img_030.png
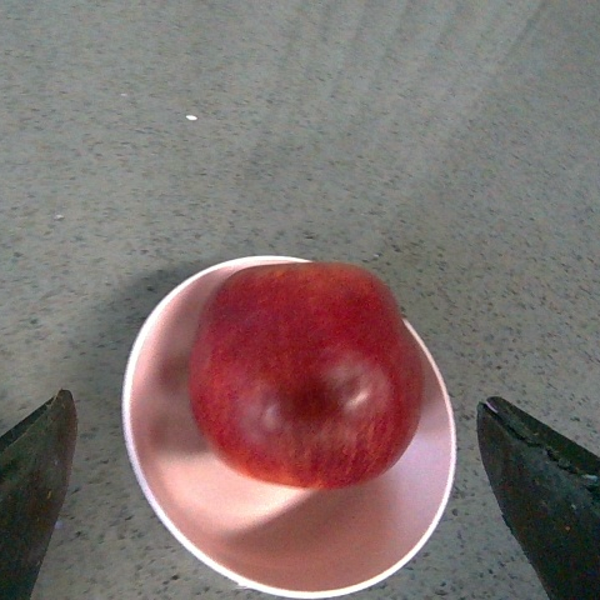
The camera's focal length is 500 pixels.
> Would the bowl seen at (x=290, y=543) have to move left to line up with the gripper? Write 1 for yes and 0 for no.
1
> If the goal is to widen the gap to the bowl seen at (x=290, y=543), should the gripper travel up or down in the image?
Up
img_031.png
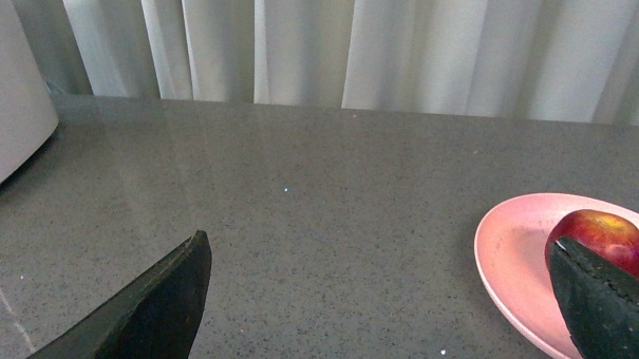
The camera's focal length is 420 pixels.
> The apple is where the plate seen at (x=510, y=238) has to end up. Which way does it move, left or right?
Right
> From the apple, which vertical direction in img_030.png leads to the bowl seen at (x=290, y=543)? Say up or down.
Down
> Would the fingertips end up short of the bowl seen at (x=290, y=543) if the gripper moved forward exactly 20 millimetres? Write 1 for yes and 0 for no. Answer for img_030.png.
1
